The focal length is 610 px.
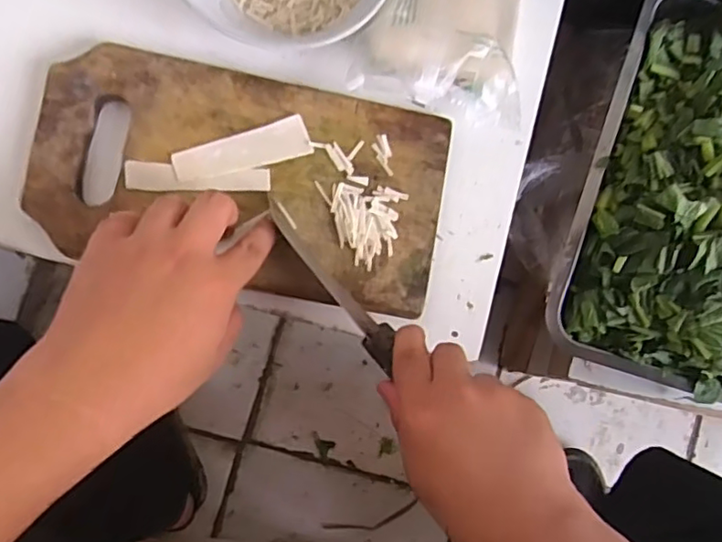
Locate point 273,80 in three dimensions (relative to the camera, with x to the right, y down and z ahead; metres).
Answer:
(-0.061, -0.137, 0.465)

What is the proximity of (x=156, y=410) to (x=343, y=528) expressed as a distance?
493 millimetres

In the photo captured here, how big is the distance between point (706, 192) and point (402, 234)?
25.7cm

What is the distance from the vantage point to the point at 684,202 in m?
0.476

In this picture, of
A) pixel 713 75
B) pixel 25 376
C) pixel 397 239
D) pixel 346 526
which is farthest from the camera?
pixel 346 526

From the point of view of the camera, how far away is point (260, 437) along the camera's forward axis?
0.775 metres

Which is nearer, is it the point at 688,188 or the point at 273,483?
the point at 688,188

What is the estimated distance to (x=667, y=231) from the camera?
1.579ft

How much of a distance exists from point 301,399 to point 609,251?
44.0cm

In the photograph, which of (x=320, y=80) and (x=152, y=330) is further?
(x=320, y=80)

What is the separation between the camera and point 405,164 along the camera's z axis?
1.507 ft

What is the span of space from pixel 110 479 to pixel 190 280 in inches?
14.25

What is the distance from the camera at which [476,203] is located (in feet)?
1.559

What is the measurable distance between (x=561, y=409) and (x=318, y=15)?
1.894 ft

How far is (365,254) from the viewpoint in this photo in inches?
17.74

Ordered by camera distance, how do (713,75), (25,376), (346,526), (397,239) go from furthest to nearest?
1. (346,526)
2. (713,75)
3. (397,239)
4. (25,376)

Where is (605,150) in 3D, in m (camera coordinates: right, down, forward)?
(0.212, -0.104, 0.515)

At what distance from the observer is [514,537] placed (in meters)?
0.312

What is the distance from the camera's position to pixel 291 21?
46.2cm

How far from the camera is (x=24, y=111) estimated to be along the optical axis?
0.477 m

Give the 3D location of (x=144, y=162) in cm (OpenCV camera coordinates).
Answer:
(-14.8, -7.4, 45.2)

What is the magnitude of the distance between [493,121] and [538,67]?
7.6 cm
